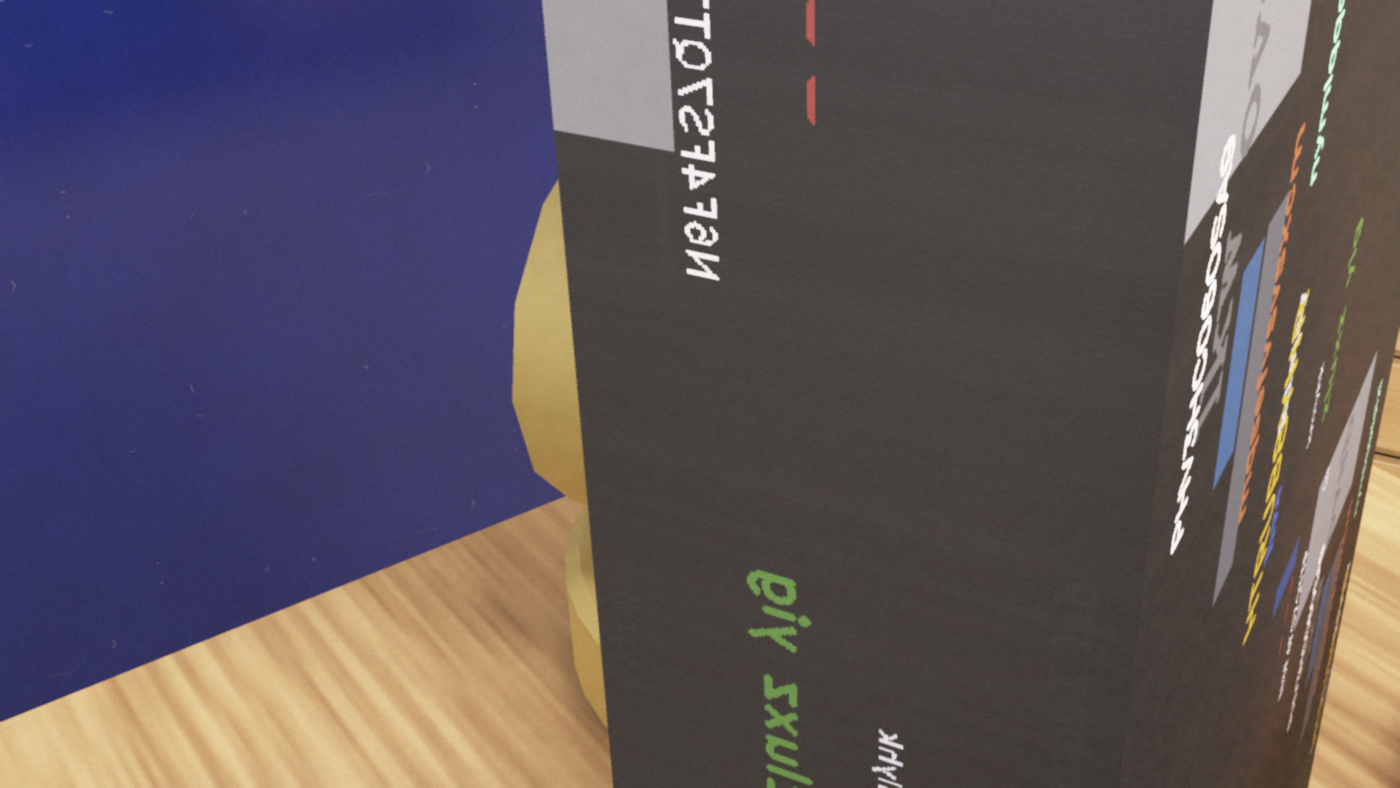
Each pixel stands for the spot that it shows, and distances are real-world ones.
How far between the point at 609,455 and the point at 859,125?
4.6cm

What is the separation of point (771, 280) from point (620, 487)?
31mm

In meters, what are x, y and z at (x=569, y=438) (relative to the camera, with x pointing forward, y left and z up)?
(0.401, 0.031, -0.011)

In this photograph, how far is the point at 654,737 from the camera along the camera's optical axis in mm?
179

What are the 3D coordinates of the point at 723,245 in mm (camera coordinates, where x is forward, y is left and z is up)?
(144, -2, 13)

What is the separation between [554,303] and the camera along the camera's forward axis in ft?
1.27

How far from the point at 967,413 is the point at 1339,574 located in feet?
0.67

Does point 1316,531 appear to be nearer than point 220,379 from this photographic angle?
Yes

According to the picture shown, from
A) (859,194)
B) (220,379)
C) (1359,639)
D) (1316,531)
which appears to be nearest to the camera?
(859,194)

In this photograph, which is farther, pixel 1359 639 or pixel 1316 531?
pixel 1359 639

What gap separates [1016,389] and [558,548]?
14.80 inches

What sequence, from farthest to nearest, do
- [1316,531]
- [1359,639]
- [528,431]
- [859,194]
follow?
[1359,639] > [528,431] > [1316,531] > [859,194]

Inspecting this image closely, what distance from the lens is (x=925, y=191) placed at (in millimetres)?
132

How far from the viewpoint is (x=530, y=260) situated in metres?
0.39

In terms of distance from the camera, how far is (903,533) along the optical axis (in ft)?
0.49

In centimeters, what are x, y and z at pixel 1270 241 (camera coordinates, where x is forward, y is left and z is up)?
(15.7, -5.3, 1.4)

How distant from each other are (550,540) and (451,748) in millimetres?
90

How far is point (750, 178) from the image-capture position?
0.456 ft

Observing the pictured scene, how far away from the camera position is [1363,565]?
48.1 centimetres

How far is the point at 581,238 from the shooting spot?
15.1cm

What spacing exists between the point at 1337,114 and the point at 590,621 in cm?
27.5

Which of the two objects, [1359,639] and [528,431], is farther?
[1359,639]

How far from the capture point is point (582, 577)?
433mm
